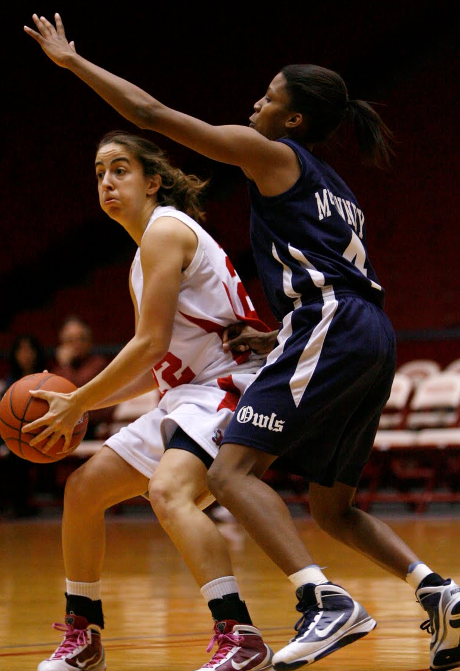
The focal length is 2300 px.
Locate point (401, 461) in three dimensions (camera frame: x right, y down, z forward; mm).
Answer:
(1620, 1187, 21698)

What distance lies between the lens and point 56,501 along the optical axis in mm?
21994

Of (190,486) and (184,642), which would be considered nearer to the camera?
(190,486)

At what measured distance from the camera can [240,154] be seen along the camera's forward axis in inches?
228

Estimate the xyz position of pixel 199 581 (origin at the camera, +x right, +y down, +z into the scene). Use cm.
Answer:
(-8, 63, 587)

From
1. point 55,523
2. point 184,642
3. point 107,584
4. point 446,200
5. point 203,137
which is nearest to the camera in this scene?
point 203,137

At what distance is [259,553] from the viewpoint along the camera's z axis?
1394cm

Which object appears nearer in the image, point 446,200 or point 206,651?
point 206,651

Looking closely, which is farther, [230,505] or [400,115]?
[400,115]

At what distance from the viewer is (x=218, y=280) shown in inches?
259

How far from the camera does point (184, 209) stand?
7.00m

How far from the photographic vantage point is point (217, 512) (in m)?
19.7

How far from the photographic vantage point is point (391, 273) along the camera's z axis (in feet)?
93.1

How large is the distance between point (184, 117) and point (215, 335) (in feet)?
3.47

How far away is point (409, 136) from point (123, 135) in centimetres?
2448

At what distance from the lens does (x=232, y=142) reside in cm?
573

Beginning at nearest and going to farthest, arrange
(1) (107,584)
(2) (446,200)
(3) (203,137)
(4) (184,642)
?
(3) (203,137), (4) (184,642), (1) (107,584), (2) (446,200)

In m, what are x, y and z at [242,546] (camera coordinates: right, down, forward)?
(0.08, 1.36, 14.75)

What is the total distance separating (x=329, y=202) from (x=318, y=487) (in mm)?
830

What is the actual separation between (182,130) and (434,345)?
20395 mm

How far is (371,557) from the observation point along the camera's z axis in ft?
21.0

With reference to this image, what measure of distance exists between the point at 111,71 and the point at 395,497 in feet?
50.0

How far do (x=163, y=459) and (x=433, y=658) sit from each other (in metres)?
0.88
